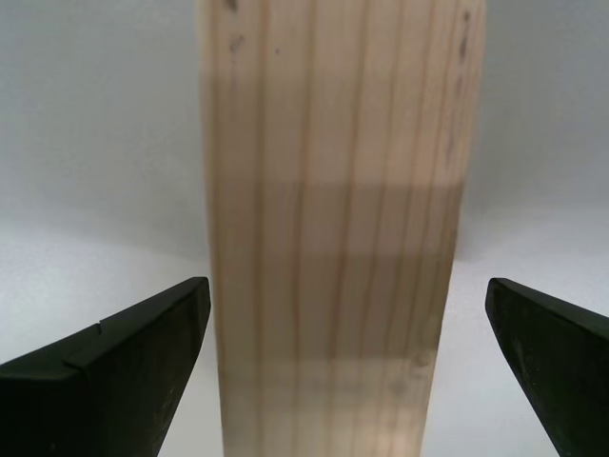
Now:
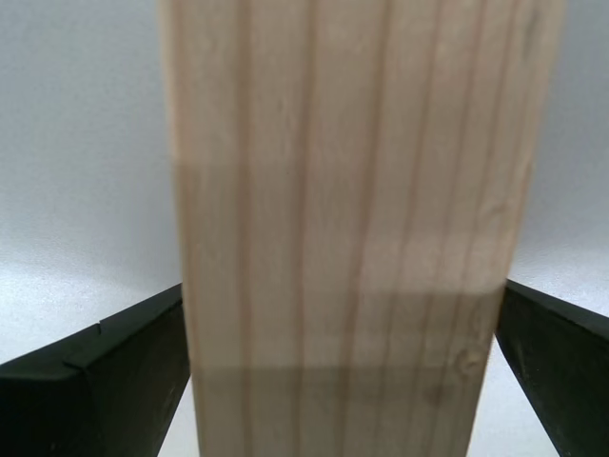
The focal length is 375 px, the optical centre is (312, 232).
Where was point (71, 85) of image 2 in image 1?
[103, 126]
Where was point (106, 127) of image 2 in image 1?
[131, 161]
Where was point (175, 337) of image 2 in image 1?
on the gripper
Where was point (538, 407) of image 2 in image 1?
on the gripper
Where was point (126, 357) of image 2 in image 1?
on the gripper
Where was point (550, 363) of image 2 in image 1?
on the gripper
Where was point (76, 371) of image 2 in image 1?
on the gripper
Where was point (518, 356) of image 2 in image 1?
on the gripper
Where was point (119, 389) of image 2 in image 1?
on the gripper
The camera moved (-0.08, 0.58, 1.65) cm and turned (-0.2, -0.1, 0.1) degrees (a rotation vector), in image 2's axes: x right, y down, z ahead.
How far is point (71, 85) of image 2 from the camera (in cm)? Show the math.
In image 1: (103, 126)
Lens distortion: small
Corrected for the turn = (103, 126) rotated by (0.2, 0.1, -0.1) degrees = (103, 125)
Shift in y = 125 - 85 = 40 px
Pixels from centre = 125 - 232 = -107 px
Depth = (focal length * move down - pixels from centre * move ahead) / shift = (375 * 0.58 - (-107) * 1.65) / 40 = (217.5 - (-176.55)) / 40 = 394.05 / 40 = 9.9 cm
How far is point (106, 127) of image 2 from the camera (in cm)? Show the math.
In image 1: (131, 161)
Lens distortion: small
Corrected for the turn = (131, 161) rotated by (0.2, 0.1, -0.1) degrees = (132, 160)
Shift in y = 160 - 127 = 33 px
Pixels from centre = 160 - 232 = -72 px
Depth = (focal length * move down - pixels from centre * move ahead) / shift = (375 * 0.58 - (-72) * 1.65) / 33 = (217.5 - (-118.8)) / 33 = 336.3 / 33 = 10.2 cm
